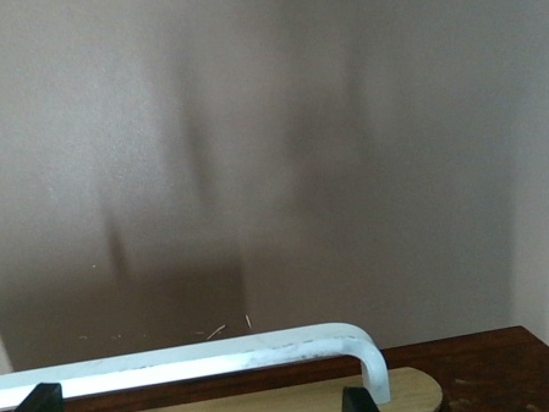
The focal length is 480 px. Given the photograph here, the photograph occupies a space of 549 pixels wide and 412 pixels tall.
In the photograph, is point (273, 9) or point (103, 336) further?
point (103, 336)

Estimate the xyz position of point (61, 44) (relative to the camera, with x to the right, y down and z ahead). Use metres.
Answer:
(-0.124, -0.094, 0.267)

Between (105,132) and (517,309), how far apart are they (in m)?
0.311

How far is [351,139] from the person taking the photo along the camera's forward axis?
30.4cm

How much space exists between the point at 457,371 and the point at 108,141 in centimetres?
22.4

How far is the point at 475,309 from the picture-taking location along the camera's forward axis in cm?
34.9

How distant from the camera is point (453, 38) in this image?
0.296 meters

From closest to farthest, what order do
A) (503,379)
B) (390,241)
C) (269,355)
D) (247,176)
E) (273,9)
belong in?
(269,355) → (503,379) → (273,9) → (247,176) → (390,241)

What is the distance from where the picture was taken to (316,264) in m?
0.324

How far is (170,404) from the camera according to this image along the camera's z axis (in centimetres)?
18.6

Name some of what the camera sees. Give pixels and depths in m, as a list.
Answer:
- handle (182,362): 0.166 m

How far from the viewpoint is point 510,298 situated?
1.150ft

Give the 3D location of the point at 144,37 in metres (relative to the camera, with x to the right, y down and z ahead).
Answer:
(-0.076, -0.098, 0.272)

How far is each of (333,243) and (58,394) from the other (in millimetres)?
212

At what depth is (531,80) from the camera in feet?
1.014

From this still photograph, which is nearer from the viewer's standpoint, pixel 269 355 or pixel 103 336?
pixel 269 355

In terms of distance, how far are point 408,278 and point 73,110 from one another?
0.246m

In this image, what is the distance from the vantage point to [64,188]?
0.947 feet
